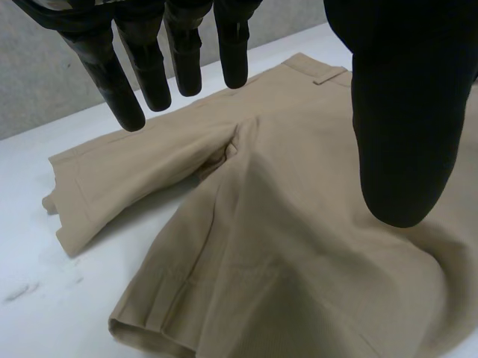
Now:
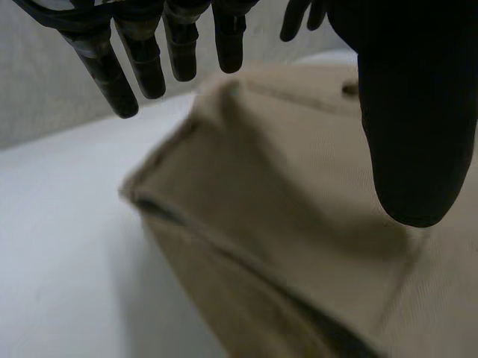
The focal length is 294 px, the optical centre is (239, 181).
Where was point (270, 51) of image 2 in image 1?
[276, 16]
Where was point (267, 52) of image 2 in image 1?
[273, 16]
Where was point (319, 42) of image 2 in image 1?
[321, 16]
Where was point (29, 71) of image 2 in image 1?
out of view
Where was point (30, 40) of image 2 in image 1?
out of view
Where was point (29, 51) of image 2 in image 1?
out of view
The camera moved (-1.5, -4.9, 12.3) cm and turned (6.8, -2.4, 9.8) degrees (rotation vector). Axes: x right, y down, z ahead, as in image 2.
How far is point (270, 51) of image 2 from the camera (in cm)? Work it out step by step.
In image 1: (276, 16)
Lens distortion: small
Corrected for the turn = (276, 16) rotated by (-6.8, 2.4, -9.8) degrees = (262, 54)
Disparity in x = 262 - 270 = -8 px, too small to triangulate
Depth ~ 75.7 cm
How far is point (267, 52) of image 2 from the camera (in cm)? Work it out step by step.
In image 1: (273, 16)
Lens distortion: small
Corrected for the turn = (273, 16) rotated by (-6.8, 2.4, -9.8) degrees = (259, 54)
Disparity in x = 259 - 267 = -8 px, too small to triangulate
Depth ~ 75.3 cm
